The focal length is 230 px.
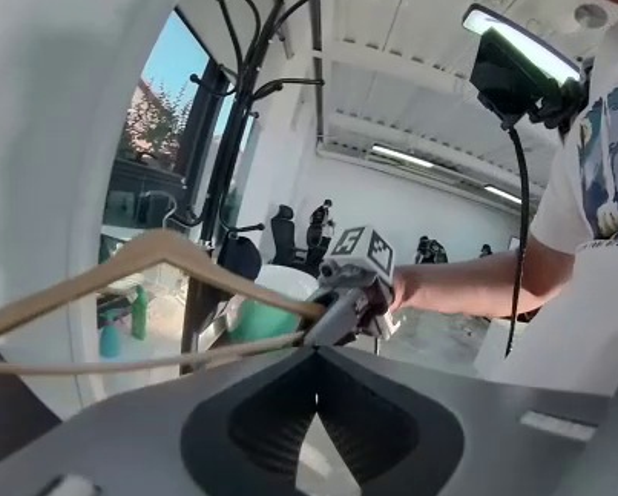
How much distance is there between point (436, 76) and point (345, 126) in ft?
5.865

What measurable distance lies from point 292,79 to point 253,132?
1.489 meters

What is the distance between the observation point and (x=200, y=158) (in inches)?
45.72

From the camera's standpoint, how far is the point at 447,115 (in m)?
2.368

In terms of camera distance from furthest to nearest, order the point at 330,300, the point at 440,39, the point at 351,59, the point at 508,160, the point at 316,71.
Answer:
the point at 508,160, the point at 316,71, the point at 351,59, the point at 440,39, the point at 330,300

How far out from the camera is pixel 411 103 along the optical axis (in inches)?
93.73

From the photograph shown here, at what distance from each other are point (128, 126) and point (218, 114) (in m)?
0.554

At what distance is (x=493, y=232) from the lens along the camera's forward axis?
3872 mm

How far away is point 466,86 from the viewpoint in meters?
1.681

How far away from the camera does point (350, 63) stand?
5.938 ft

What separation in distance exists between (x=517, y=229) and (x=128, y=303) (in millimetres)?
5865

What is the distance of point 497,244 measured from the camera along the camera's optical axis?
12.733 ft

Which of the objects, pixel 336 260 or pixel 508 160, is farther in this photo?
pixel 508 160

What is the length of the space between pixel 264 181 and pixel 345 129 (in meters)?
2.267

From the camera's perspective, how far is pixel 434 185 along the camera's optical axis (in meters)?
3.903

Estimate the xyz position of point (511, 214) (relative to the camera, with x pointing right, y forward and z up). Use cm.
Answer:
(410.3, 376.6, 64.0)

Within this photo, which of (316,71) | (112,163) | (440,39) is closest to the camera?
(112,163)

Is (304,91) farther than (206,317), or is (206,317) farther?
(304,91)

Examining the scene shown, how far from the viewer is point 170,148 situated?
1018 mm

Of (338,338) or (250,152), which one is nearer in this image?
(338,338)

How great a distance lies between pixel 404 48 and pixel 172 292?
265.9 centimetres

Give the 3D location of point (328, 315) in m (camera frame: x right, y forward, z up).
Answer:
(0.023, 0.267, -0.080)

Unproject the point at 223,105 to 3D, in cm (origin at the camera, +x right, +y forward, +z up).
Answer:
(-50.6, 117.2, 82.5)
